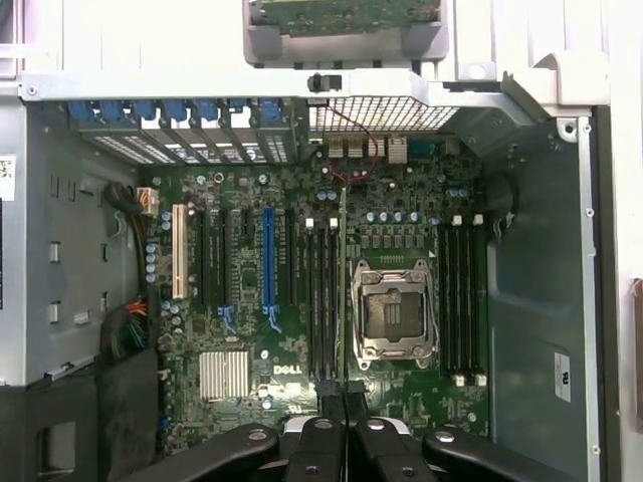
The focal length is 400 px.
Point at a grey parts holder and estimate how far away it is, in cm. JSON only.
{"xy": [423, 40], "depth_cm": 38.4}
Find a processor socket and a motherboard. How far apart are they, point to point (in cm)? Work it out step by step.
Processor socket: pixel (394, 321), depth ≈ 37.3 cm
Motherboard: pixel (299, 276), depth ≈ 37.4 cm
Offset across the image ≈ 9.9 cm
Depth offset = 37.4 - 37.3 = 0.1 cm
Total distance = √(offset across the image² + depth offset²) = √(9.9² + 0.1²) = 9.9 cm
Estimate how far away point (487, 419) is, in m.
0.38
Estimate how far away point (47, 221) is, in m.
0.24
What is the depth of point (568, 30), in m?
0.41
